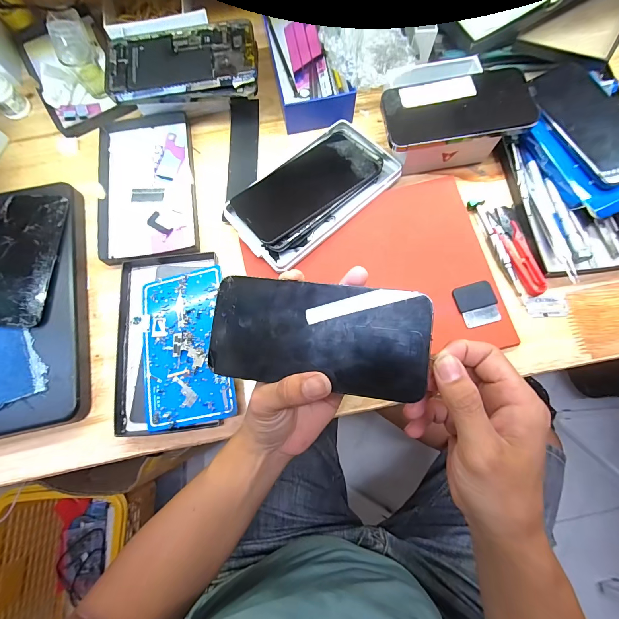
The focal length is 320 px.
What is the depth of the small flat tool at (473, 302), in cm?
31.8
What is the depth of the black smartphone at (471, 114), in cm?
32.3
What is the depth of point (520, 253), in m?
0.332
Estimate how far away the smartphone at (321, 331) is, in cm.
23.1
